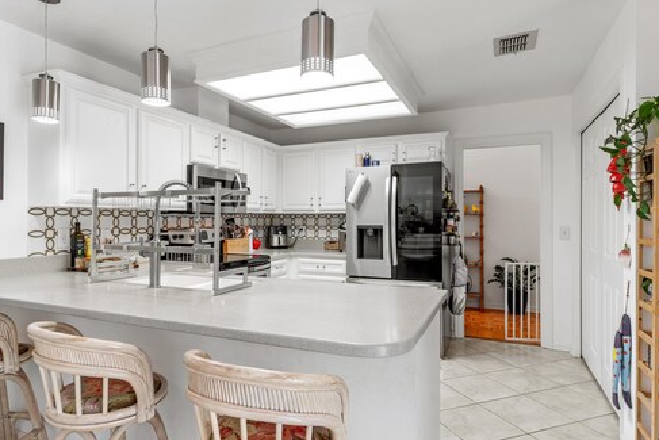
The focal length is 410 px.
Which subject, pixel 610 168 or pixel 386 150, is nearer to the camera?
pixel 610 168

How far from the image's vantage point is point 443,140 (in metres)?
4.24

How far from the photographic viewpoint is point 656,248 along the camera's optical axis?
194 cm

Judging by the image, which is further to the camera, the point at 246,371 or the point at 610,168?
the point at 610,168

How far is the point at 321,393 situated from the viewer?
105 centimetres

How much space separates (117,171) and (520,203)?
5.36 meters

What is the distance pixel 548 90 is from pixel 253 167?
2.94 meters

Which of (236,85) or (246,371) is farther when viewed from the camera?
(236,85)

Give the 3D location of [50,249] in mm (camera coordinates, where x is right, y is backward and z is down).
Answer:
(-1853, -2663, 197)

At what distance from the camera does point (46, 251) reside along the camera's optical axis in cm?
264

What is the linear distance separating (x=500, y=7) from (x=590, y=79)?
1.36m

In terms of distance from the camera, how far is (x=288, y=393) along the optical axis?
103cm

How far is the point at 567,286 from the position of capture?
4.22 m

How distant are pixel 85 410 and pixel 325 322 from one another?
88 cm

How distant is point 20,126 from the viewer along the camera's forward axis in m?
2.48

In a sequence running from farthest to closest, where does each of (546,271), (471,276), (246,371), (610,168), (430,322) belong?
(471,276) → (546,271) → (610,168) → (430,322) → (246,371)

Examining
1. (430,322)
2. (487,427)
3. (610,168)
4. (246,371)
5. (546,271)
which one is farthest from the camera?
(546,271)

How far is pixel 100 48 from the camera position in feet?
9.17

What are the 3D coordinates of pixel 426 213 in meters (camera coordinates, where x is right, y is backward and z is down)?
(0.88, -3.84, -0.06)

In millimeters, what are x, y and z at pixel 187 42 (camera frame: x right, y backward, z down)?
(-953, -2720, -1184)

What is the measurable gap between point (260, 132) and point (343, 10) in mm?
3086

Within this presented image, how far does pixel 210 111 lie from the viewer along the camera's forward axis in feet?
12.5

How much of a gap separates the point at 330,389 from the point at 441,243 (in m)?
2.92
